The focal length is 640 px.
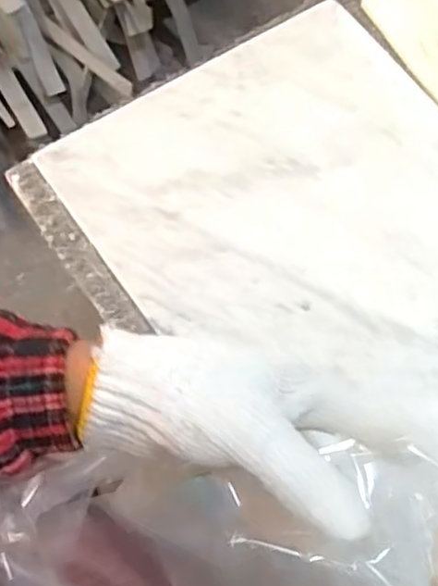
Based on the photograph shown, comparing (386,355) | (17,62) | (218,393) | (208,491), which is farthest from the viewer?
(17,62)

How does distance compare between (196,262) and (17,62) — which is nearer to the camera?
(196,262)

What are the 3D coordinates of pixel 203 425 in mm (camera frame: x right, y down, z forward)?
(-6, 55, 263)

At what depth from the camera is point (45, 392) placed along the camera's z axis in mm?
272

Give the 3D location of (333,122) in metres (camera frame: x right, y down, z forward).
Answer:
(0.096, -0.139, 0.539)

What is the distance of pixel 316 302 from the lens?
1.558 feet

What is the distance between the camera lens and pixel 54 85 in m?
1.415

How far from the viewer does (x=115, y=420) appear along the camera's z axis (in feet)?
0.903

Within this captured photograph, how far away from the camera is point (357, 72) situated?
0.562 meters

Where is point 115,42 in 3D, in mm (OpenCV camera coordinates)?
(-211, -518, 1428)

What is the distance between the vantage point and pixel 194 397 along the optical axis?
0.875ft

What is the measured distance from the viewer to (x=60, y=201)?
0.522m

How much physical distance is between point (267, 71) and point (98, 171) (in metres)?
0.169

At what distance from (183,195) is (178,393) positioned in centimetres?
27.5

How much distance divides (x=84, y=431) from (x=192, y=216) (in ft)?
0.840

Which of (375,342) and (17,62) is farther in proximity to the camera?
(17,62)

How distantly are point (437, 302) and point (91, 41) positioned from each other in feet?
3.740

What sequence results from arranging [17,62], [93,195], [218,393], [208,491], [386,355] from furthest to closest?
[17,62]
[93,195]
[386,355]
[208,491]
[218,393]

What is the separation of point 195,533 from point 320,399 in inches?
4.98

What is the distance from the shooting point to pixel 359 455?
30.6 cm

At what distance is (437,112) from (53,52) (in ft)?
3.351

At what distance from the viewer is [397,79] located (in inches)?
22.33

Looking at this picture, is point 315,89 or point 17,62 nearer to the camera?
point 315,89
